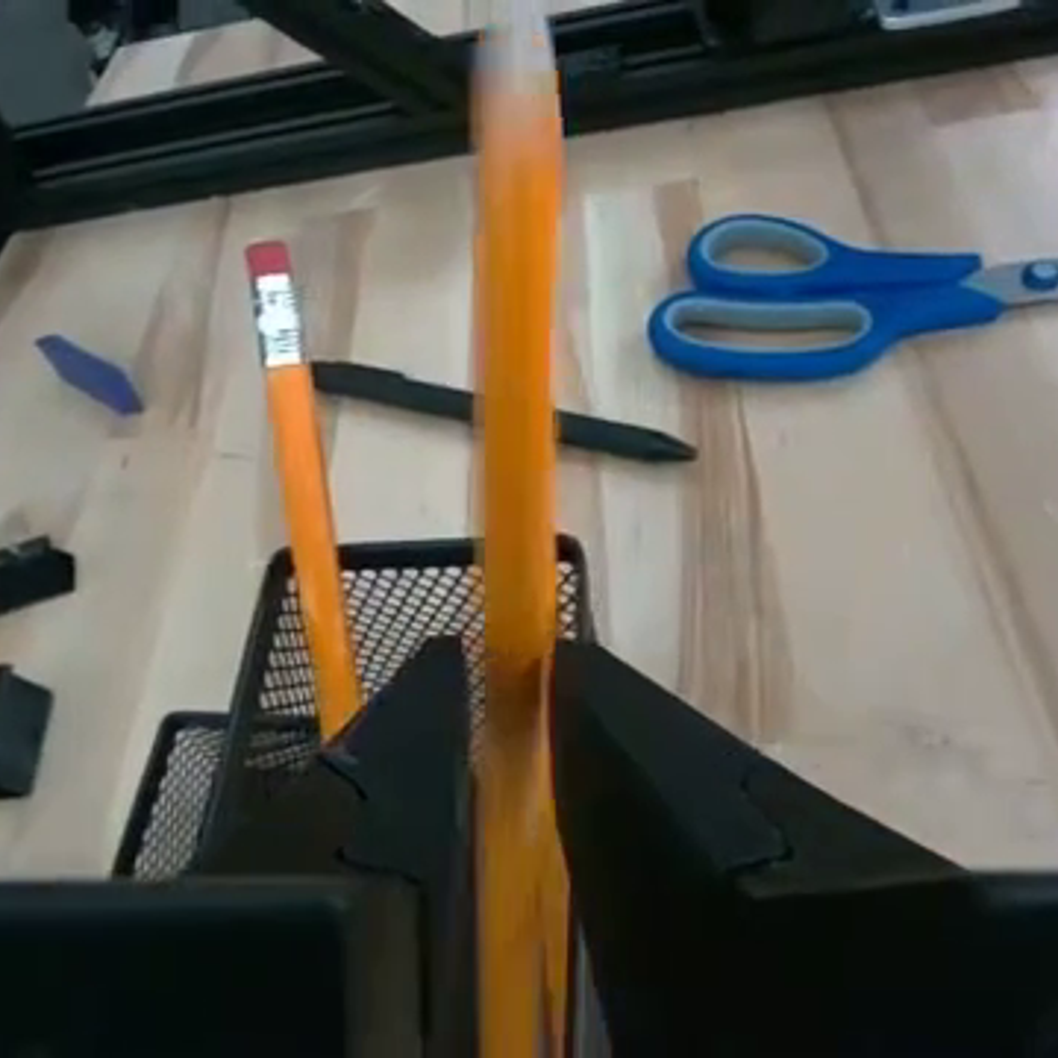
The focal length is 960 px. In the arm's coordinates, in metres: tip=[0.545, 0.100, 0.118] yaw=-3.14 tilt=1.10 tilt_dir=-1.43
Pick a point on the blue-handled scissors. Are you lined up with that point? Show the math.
Blue-handled scissors: pixel (909, 286)
Where the gripper would land if it went straight down: (525, 683)
Error right in the picture ≈ 0.109 m
Error up in the picture ≈ 0.190 m
Picture right, in the arm's axes = (cos(yaw), sin(yaw)) = (cos(-3.14), sin(-3.14)) = (-1.000, -0.002)
Picture up, in the arm's axes = (-sin(yaw), cos(yaw)) = (0.002, -1.000)
Move = error right * picture right + error up * picture up = 0.109 * (-1.000, -0.002) + 0.190 * (0.002, -1.000) = (-0.109, -0.190) m
Target = tip + move = (0.545, 0.100) + (-0.109, -0.190) = (0.436, -0.090) m
Distance to move = sqrt((-0.109)^2 + (-0.190)^2) = 0.219 m
Lined up (within 0.02 m)? 0.219 >= 0.02, so no
